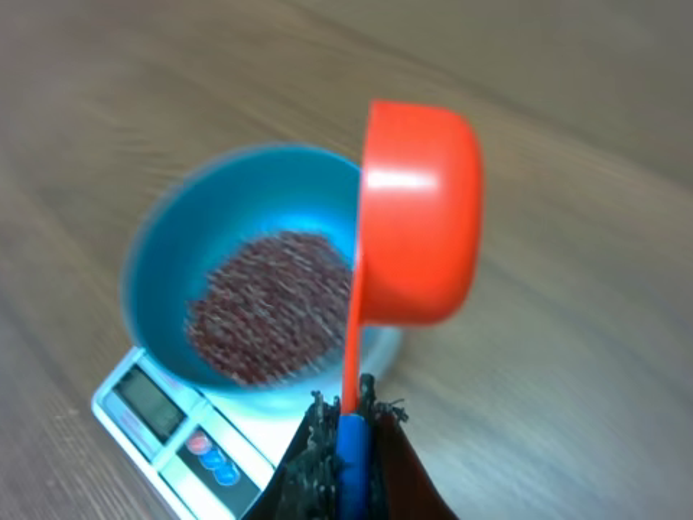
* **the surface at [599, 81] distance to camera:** 437 mm
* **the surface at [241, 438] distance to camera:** 309 mm
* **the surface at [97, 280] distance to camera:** 419 mm
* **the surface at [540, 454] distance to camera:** 293 mm
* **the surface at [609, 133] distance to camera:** 405 mm
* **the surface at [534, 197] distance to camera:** 388 mm
